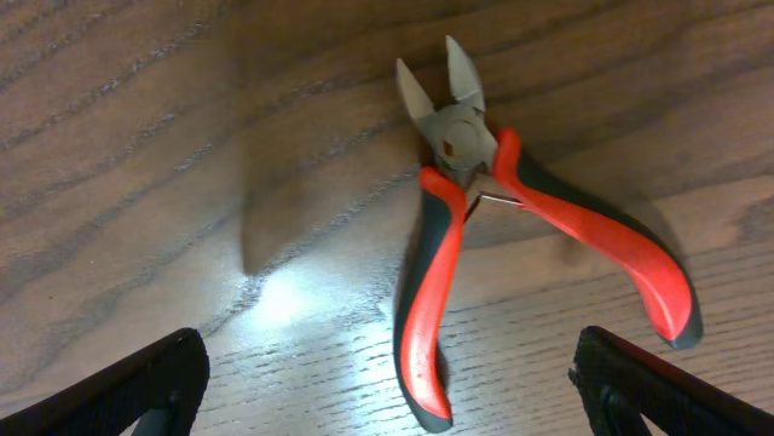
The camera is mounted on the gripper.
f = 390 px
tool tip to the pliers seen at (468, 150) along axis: 1.8 cm
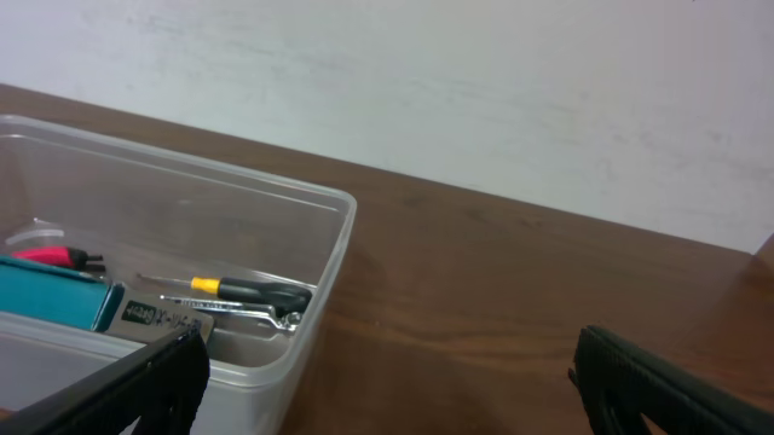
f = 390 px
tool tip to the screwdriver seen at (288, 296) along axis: 19.4 cm
